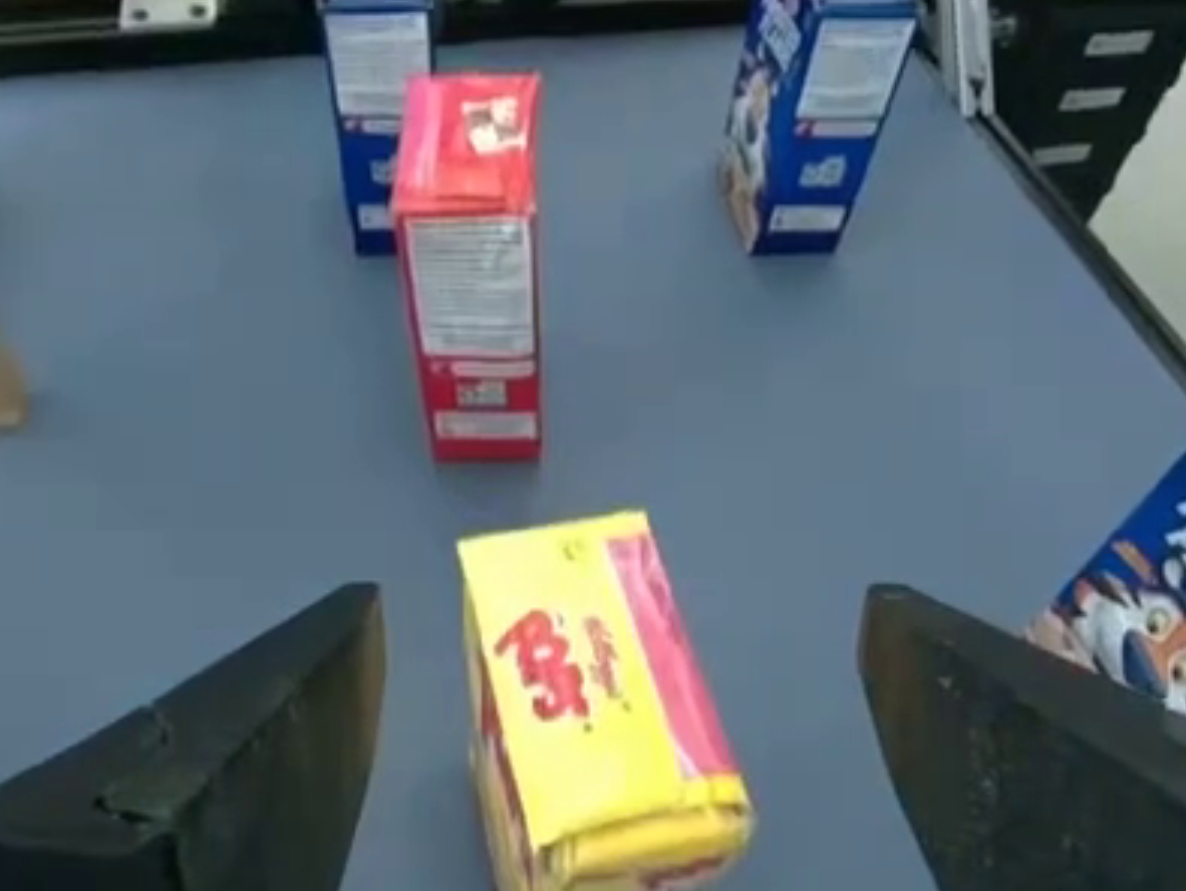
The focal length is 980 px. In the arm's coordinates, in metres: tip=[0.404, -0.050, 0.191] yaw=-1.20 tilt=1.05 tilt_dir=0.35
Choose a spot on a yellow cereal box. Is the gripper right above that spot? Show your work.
Yellow cereal box: pixel (612, 802)
Spot straight below the gripper: (582, 848)
Error right in the picture ~ 0.005 m
Error up in the picture ~ 0.007 m
Picture right, in the arm's axes = (cos(yaw), sin(yaw)) = (cos(-1.20), sin(-1.20)) = (0.362, -0.932)
Picture up, in the arm's axes = (-sin(yaw), cos(yaw)) = (0.932, 0.362)
Move = error right * picture right + error up * picture up = 0.005 * (0.362, -0.932) + 0.007 * (0.932, 0.362) = (0.008, -0.002) m
New position = tip + move = (0.404, -0.050) + (0.008, -0.002) = (0.412, -0.052) m
Distance to move = sqrt(0.008**2 + (-0.002)**2) = 0.008 m
Lined up (within 0.02 m)? 0.008 < 0.02, so yes
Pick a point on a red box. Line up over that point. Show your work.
Red box: pixel (465, 155)
Spot straight below the gripper: (582, 848)
Error right in the picture ~ -0.030 m
Error up in the picture ~ 0.195 m
Picture right, in the arm's axes = (cos(yaw), sin(yaw)) = (cos(-1.20), sin(-1.20)) = (0.362, -0.932)
Picture up, in the arm's axes = (-sin(yaw), cos(yaw)) = (0.932, 0.362)
Move = error right * picture right + error up * picture up = -0.030 * (0.362, -0.932) + 0.195 * (0.932, 0.362) = (0.171, 0.099) m
New position = tip + move = (0.404, -0.050) + (0.171, 0.099) = (0.575, 0.049) m
Distance to move = sqrt(0.171**2 + 0.099**2) = 0.198 m
Lined up to begin with (within 0.02 m)? 0.198 >= 0.02, so no
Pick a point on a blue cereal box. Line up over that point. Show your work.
Blue cereal box: pixel (835, 10)
Spot straight below the gripper: (582, 848)
Error right in the picture ~ 0.101 m
Error up in the picture ~ 0.300 m
Picture right, in the arm's axes = (cos(yaw), sin(yaw)) = (cos(-1.20), sin(-1.20)) = (0.362, -0.932)
Picture up, in the arm's axes = (-sin(yaw), cos(yaw)) = (0.932, 0.362)
Move = error right * picture right + error up * picture up = 0.101 * (0.362, -0.932) + 0.300 * (0.932, 0.362) = (0.316, 0.014) m
New position = tip + move = (0.404, -0.050) + (0.316, 0.014) = (0.720, -0.036) m
Distance to move = sqrt(0.316**2 + 0.014**2) = 0.316 m
Lined up to begin with (within 0.02 m)? 0.316 >= 0.02, so no
